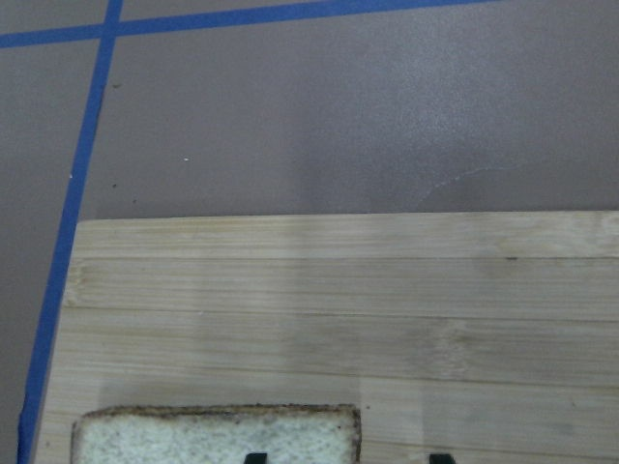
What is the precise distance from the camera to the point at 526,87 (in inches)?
8.15

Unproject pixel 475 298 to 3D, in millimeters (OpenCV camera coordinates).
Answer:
(63, 26, 170)

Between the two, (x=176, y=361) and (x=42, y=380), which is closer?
(x=176, y=361)

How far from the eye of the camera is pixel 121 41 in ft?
0.866

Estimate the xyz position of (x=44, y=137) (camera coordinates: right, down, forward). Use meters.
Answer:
(-0.153, -0.053, 0.256)

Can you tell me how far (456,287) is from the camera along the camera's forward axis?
6.79 inches

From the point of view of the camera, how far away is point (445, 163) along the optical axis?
204mm

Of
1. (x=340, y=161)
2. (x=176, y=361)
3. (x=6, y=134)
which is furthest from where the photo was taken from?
(x=6, y=134)

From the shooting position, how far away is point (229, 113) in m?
0.235

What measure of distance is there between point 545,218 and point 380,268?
66mm

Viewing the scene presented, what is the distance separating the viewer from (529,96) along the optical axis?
205mm

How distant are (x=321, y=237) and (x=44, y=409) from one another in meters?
0.142

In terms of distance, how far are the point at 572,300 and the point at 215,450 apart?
0.142m

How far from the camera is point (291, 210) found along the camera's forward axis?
213 millimetres

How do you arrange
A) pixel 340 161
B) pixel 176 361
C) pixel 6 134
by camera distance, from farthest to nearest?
pixel 6 134 → pixel 340 161 → pixel 176 361

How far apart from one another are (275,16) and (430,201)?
13.6cm

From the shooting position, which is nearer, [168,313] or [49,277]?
[168,313]

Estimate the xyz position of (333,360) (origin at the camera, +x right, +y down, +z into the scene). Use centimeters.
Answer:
(0.9, 5.1, 17.4)

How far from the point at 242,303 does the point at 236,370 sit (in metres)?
0.027

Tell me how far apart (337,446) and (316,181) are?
0.115m

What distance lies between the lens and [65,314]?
0.204 m

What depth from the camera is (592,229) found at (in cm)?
16.8

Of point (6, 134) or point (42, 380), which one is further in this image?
point (6, 134)
